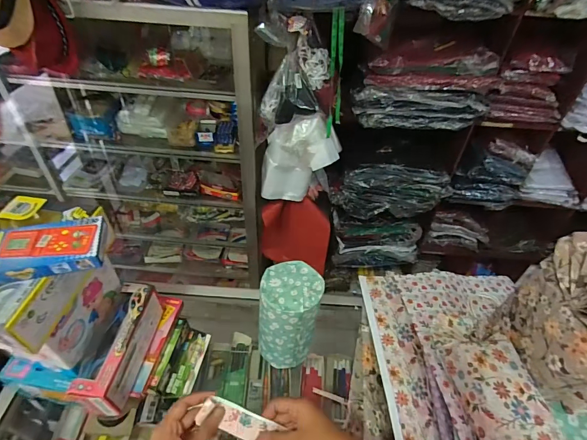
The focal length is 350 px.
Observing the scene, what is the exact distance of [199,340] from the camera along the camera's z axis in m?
0.727

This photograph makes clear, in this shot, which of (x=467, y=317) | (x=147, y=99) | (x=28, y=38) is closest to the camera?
(x=467, y=317)

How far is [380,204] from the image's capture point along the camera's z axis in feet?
4.228

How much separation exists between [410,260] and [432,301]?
0.759 metres

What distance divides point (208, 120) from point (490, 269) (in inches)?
58.97

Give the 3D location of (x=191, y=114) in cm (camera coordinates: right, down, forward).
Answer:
(-37.9, -39.0, 130.5)

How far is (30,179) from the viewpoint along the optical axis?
1527 millimetres

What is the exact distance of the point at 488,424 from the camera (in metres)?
0.561

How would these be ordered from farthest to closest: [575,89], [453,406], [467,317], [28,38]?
[575,89], [28,38], [467,317], [453,406]

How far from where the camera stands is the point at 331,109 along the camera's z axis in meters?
0.987

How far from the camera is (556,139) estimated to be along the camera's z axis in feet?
3.961

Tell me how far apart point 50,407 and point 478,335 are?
36.51 inches

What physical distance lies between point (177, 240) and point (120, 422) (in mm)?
1075

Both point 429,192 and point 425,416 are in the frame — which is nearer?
point 425,416

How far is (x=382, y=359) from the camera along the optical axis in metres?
0.671

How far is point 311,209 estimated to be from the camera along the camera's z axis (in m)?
1.400

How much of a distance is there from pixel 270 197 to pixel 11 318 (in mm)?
881

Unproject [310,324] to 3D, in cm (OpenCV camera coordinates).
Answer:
(3.0, 17.9, 60.6)

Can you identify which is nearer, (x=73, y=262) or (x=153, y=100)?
(x=73, y=262)

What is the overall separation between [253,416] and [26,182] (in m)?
1.602

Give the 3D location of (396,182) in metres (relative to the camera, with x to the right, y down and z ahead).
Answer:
(0.356, -0.132, 1.222)

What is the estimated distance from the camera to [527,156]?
1144 millimetres

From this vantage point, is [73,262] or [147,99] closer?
[73,262]
